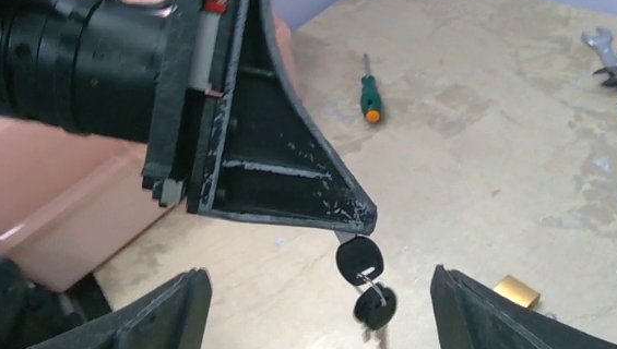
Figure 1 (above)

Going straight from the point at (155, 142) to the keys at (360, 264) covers 11 cm.
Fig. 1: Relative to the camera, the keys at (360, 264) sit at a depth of 23 cm.
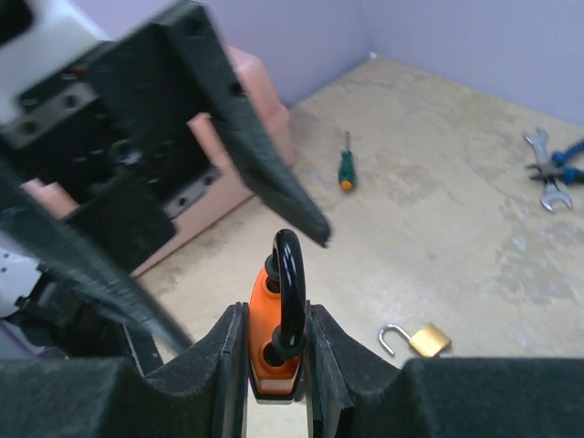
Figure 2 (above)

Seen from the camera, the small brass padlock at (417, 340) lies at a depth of 45 cm.
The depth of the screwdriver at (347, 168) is 65 cm.
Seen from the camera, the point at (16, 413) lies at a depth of 3 cm.
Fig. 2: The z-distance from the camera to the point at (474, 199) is 57 cm.
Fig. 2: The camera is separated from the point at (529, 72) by 64 cm.
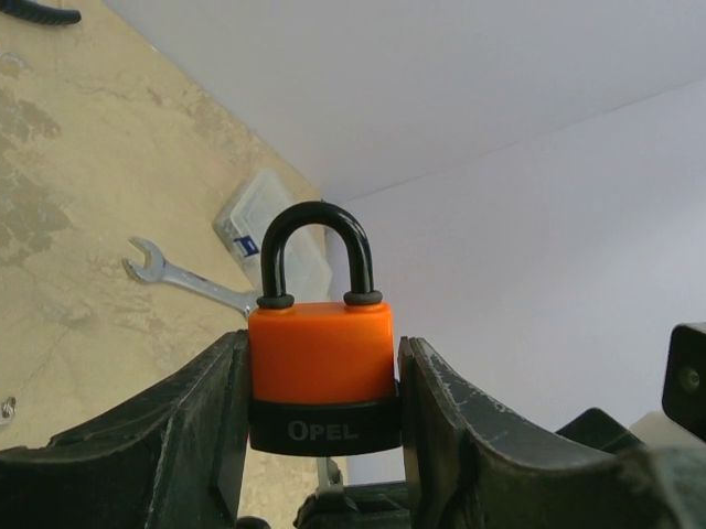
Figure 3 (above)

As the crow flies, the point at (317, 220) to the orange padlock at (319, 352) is 4 cm.
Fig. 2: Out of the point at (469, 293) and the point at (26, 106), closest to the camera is the point at (26, 106).
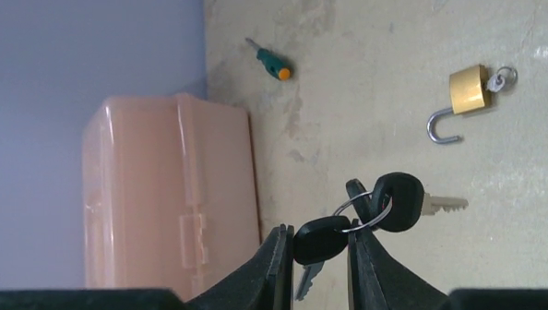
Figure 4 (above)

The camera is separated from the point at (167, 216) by 55 cm.
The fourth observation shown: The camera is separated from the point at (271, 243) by 12 cm.
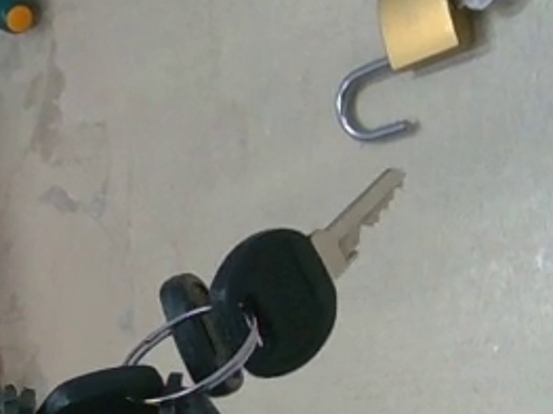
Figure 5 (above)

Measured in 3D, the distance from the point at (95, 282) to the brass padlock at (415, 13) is 26 cm.
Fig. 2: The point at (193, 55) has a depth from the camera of 17 cm.
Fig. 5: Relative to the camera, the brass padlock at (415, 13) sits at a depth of 36 cm.
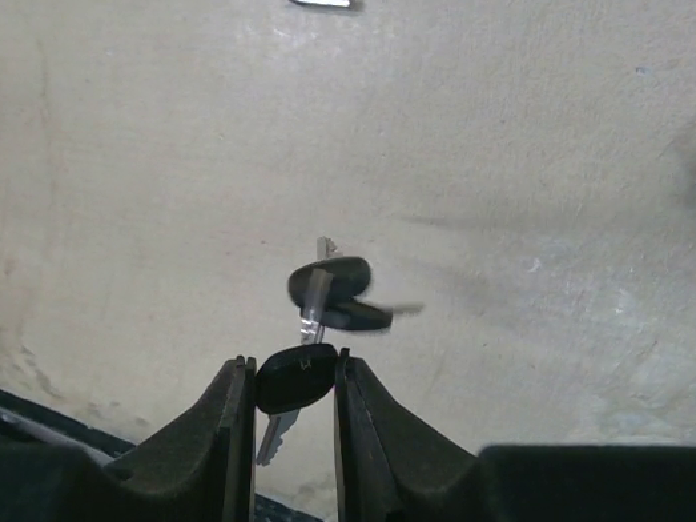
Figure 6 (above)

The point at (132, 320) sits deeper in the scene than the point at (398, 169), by 8 cm.
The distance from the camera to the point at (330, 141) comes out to 22 cm.
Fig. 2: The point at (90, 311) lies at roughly 55 cm from the camera.
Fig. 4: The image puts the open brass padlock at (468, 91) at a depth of 32 cm.
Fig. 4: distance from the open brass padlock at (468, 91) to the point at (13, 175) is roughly 66 cm
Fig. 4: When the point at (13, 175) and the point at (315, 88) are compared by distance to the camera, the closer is the point at (315, 88).
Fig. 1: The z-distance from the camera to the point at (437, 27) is 70 cm.
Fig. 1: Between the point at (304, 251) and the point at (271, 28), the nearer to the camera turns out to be the point at (271, 28).
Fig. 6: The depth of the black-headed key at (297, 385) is 14 cm.
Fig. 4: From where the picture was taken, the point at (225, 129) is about 63 cm away.
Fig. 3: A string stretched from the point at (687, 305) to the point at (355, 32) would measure 58 cm.
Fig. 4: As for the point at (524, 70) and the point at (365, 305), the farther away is the point at (524, 70).
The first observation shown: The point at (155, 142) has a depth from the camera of 18 cm.
